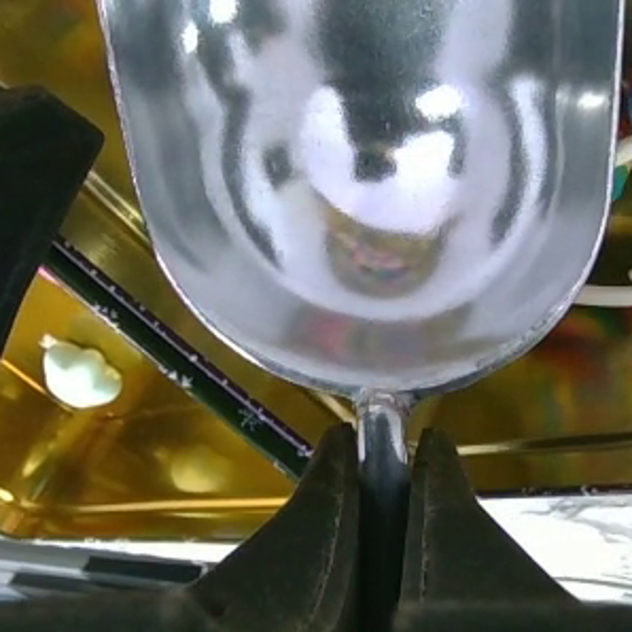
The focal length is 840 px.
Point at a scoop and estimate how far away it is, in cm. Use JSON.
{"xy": [365, 18], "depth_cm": 8.8}
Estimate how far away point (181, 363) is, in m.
0.145
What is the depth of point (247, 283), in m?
0.104
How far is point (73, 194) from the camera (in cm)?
12.2
